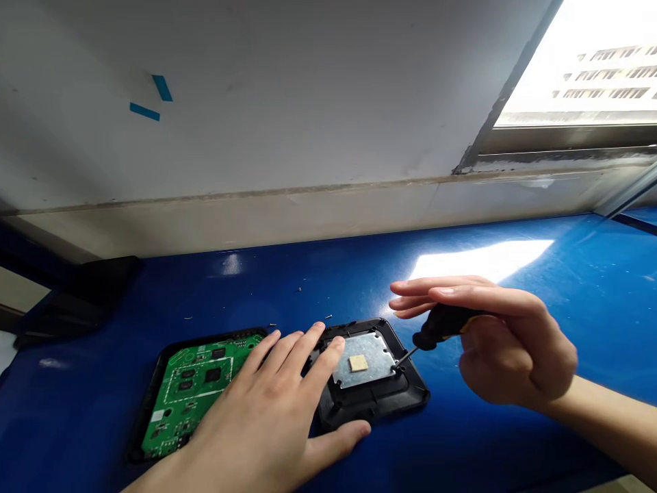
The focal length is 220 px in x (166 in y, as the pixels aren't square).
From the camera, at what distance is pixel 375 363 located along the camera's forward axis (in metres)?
0.221

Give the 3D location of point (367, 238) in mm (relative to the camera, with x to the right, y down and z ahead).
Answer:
(81, -22, 449)

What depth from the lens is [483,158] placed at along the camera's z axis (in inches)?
15.34

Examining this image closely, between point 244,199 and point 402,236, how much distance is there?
320mm

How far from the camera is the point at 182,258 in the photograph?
0.383 meters

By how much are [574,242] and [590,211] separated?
0.245m

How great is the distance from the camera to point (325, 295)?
1.000 ft

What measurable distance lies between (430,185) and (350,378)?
1.328 feet

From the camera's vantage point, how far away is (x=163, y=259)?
374mm

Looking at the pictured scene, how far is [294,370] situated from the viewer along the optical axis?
0.630ft

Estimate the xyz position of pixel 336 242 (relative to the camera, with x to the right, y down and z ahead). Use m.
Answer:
(0.017, -0.010, 0.438)

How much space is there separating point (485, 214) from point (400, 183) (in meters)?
0.254

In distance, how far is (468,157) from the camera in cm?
37.6

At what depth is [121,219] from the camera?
0.322 meters

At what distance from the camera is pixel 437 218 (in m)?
0.458

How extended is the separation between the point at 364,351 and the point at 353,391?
0.146ft

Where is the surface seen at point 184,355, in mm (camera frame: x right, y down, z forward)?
(-154, 155, 234)
